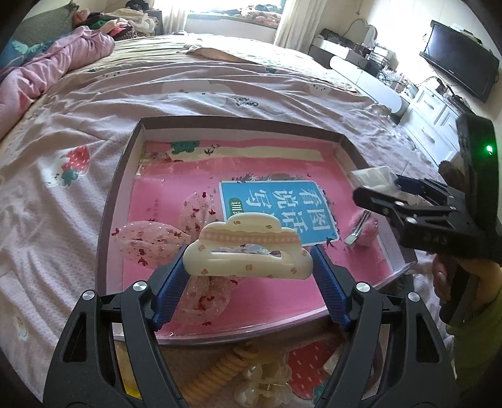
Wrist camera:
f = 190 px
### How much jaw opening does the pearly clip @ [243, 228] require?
33 millimetres

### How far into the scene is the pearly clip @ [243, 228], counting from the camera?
99 millimetres

